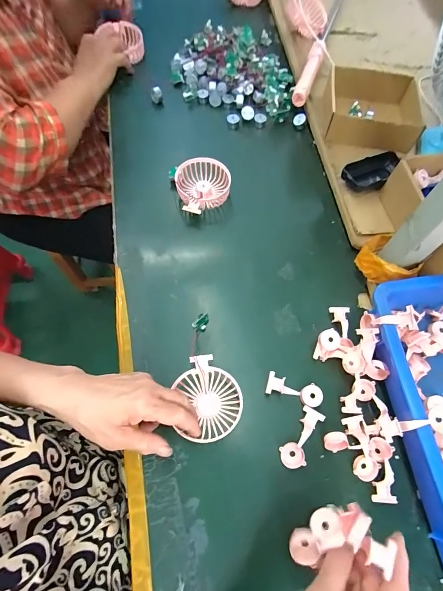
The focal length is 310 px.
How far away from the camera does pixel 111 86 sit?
25.97 inches

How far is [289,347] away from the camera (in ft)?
1.413

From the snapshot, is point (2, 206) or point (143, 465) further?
point (2, 206)

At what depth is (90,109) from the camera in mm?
624

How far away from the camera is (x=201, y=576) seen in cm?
31.1

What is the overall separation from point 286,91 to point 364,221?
348 millimetres

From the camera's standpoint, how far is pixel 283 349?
0.431 meters

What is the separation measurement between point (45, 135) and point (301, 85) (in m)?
0.451

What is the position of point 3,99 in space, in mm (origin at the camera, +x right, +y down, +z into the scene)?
(-328, -290, 538)

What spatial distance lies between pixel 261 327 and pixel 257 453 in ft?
0.570

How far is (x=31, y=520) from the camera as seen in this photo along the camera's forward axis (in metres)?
0.240

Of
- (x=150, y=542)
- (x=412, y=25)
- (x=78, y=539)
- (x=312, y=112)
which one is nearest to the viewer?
(x=78, y=539)

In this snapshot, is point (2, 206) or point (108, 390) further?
point (2, 206)

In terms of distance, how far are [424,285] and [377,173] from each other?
9.71 inches

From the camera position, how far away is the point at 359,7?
31.14 inches

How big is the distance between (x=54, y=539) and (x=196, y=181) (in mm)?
507

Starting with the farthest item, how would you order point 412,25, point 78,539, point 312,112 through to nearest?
point 412,25
point 312,112
point 78,539

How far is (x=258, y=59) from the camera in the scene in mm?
675

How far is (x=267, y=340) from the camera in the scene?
1.449 feet

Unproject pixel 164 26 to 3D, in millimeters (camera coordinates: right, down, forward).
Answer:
(-115, -566, 745)

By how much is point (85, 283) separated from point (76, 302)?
80 mm

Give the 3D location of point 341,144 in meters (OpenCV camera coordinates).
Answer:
(0.218, -0.263, 0.570)

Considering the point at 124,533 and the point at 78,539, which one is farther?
the point at 124,533
